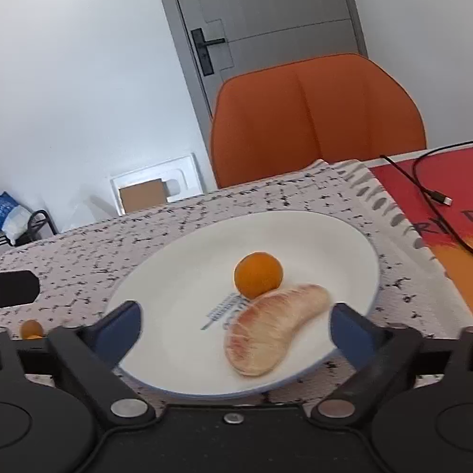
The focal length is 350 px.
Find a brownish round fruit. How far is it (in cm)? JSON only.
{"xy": [259, 273], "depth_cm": 26.1}
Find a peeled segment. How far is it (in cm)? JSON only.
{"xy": [259, 337], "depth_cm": 21.5}
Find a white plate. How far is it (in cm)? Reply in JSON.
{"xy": [182, 284], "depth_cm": 30.8}
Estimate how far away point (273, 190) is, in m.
0.47
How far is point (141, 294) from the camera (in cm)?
28.6
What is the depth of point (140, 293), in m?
0.29
